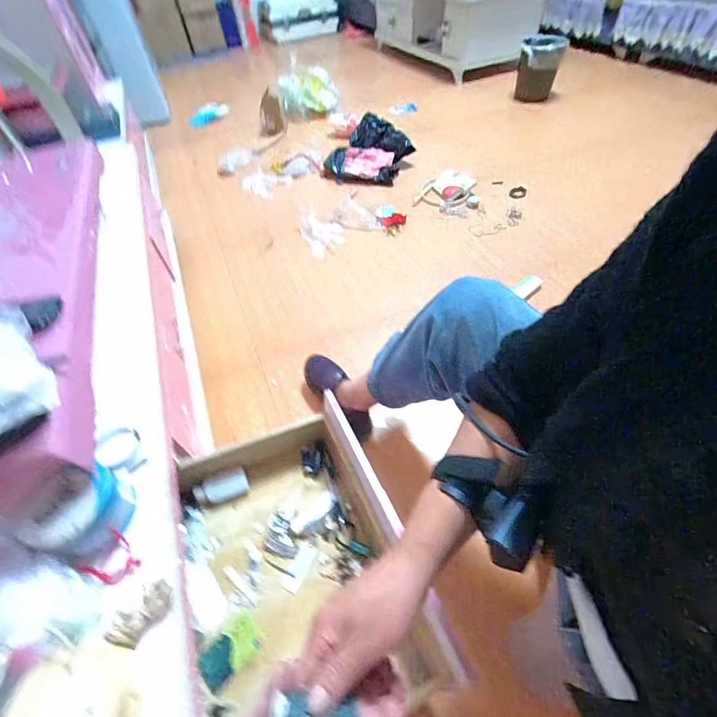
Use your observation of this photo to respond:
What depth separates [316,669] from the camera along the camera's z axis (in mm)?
267

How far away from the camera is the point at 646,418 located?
1.014 ft

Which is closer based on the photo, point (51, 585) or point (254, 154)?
point (51, 585)

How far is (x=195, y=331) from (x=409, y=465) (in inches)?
26.13

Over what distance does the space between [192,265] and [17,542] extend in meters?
0.985

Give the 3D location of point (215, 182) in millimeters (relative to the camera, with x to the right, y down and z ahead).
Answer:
(-614, -758, 1619)

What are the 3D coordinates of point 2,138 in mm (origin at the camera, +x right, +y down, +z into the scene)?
(-934, -577, 987)

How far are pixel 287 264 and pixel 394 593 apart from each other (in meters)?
1.099

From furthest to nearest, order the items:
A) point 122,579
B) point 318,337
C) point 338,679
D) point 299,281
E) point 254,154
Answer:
point 254,154 → point 299,281 → point 318,337 → point 122,579 → point 338,679

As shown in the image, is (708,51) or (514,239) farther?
(708,51)

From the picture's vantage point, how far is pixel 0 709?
29.9cm

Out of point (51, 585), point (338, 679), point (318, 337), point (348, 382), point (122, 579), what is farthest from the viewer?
point (318, 337)

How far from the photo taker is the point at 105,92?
56.19 inches

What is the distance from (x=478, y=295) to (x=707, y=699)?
16.43 inches

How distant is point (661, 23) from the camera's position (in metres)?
1.859

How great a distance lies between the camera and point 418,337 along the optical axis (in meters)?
0.572

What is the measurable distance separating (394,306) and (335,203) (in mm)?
549

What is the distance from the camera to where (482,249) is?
129.3 centimetres

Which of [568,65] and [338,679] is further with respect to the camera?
[568,65]

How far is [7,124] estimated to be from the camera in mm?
987

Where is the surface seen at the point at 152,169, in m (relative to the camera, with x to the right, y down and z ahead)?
(-0.831, -0.761, 1.515)

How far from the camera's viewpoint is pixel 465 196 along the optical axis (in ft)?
4.628

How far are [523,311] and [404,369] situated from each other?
8.41 inches
